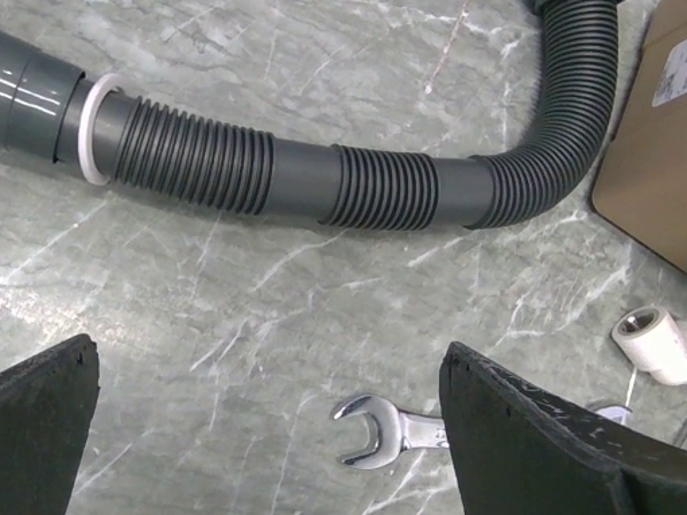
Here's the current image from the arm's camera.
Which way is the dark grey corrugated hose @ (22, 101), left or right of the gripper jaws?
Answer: Left.
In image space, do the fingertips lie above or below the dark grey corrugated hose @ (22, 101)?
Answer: Below.
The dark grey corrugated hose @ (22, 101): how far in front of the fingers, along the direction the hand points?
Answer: 14.8 centimeters.
